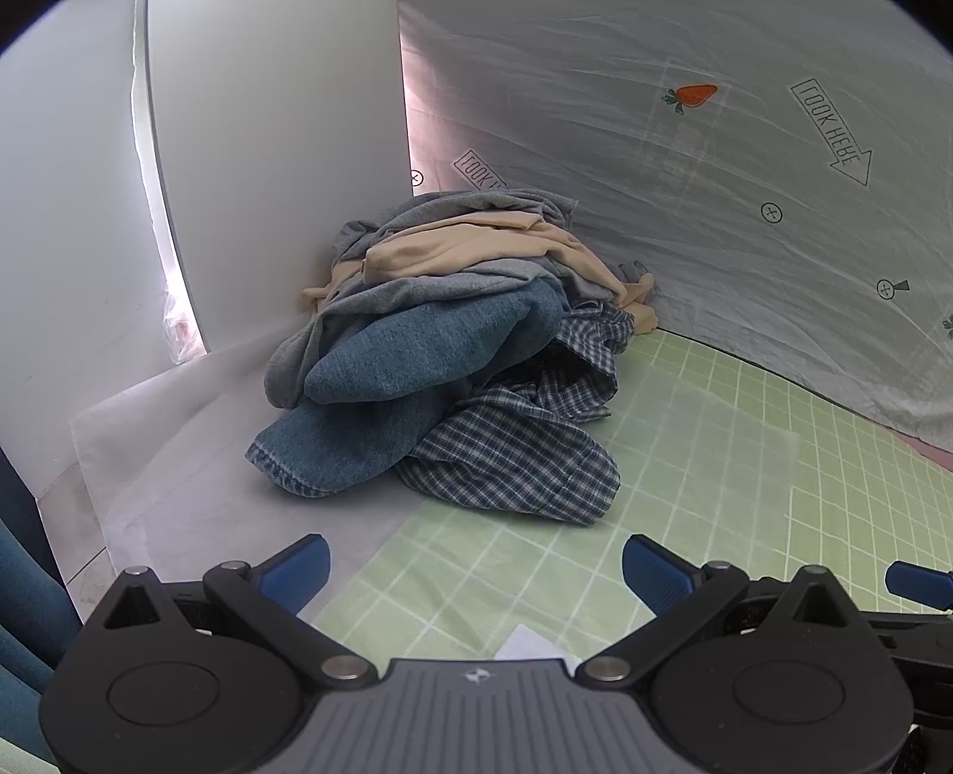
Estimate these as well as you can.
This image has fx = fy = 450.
Input: Width of the blue denim garment at (422, 358) please. Answer in mm. Number only.
Output: 88
